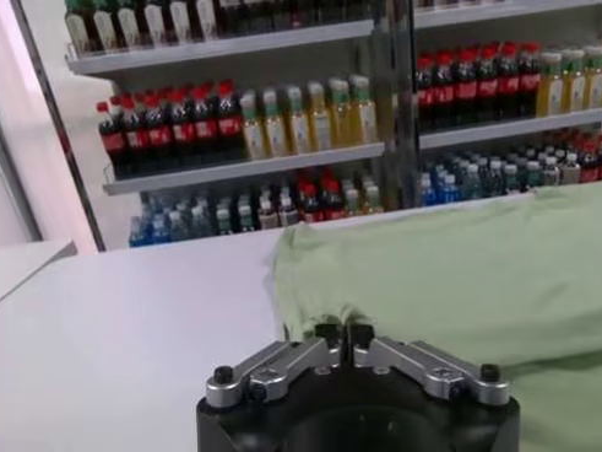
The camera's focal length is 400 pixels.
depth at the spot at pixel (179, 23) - 109.8 cm.
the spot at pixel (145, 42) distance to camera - 110.7 cm.
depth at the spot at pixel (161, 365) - 30.2 cm.
